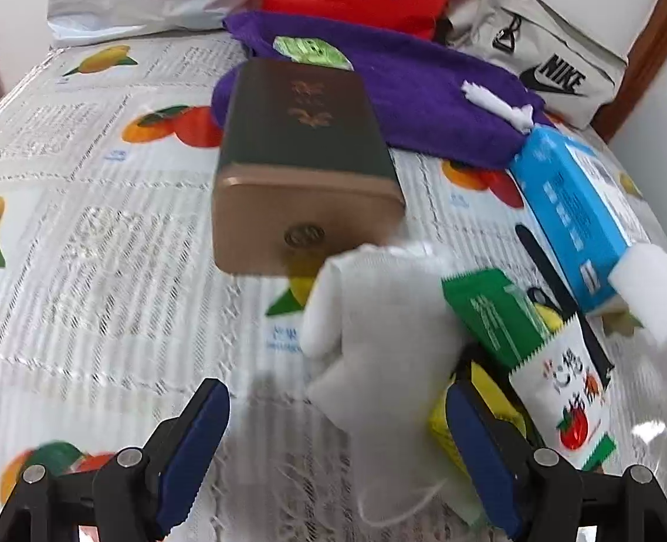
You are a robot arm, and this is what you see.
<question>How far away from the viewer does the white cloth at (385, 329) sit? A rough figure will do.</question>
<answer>142 millimetres</answer>
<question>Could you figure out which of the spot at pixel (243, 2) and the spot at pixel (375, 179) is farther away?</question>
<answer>the spot at pixel (243, 2)</answer>
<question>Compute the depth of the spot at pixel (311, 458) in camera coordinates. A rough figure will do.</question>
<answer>134 millimetres</answer>
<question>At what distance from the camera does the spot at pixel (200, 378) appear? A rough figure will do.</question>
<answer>141 millimetres</answer>
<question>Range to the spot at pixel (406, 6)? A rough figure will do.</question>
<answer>357 millimetres</answer>
